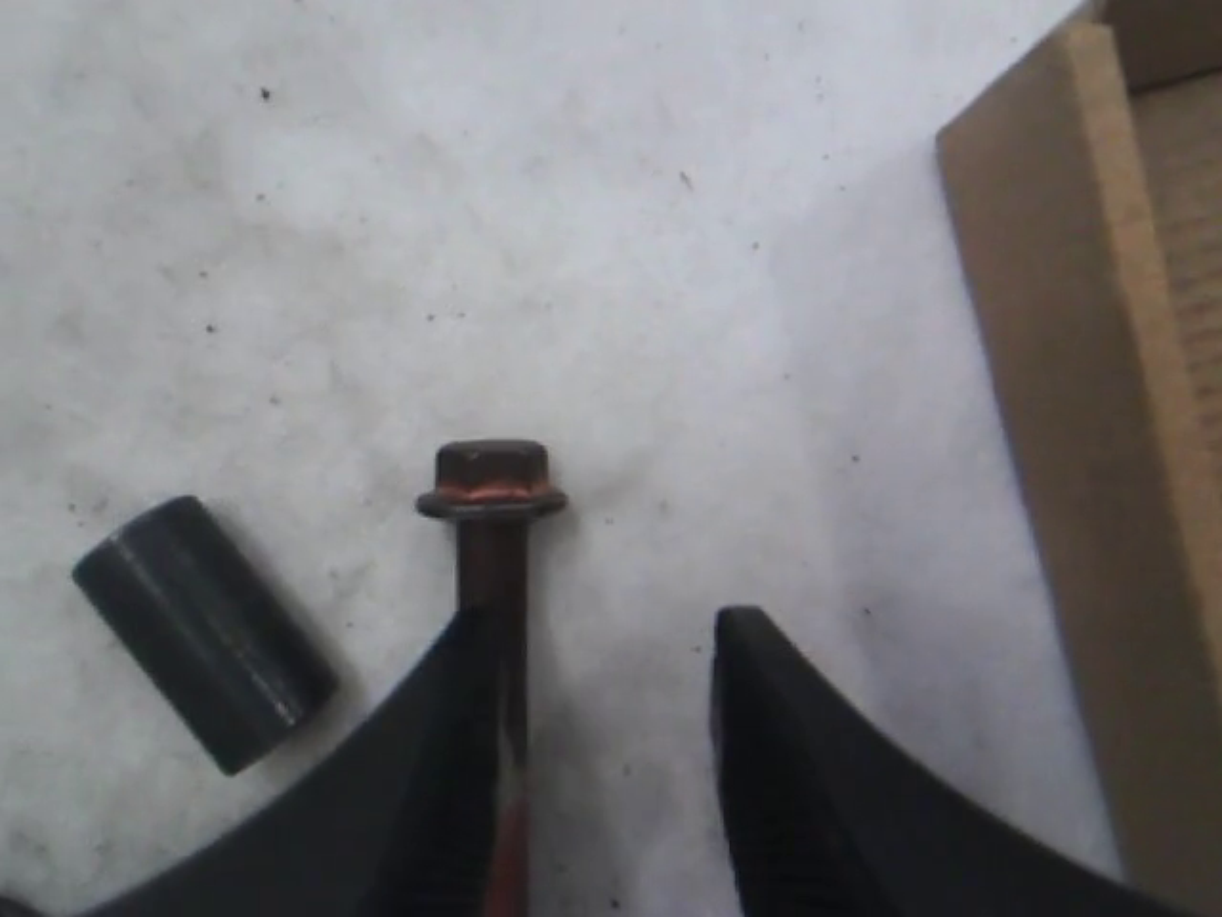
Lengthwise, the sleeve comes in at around 34 mm.
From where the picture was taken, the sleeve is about 118 mm away.
